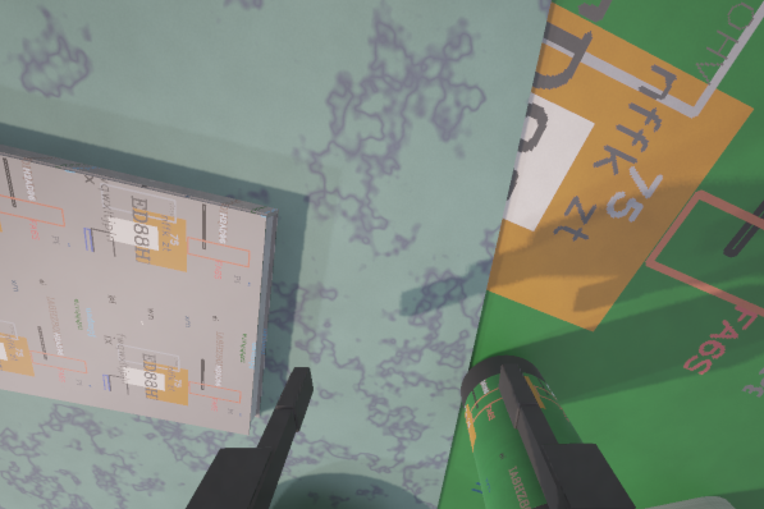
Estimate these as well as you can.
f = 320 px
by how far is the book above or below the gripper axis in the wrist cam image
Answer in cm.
up by 2.7 cm
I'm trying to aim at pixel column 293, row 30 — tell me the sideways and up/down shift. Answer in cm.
left by 4.5 cm / up by 13.4 cm
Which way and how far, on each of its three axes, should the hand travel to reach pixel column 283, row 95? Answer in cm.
left by 5.2 cm / up by 11.1 cm / forward by 4.6 cm
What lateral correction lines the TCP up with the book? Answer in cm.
left by 13.3 cm
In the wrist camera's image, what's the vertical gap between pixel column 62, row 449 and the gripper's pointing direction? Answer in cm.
down by 9.5 cm
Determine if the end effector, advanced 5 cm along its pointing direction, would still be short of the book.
no
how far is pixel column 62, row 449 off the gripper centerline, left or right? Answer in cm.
left by 22.8 cm
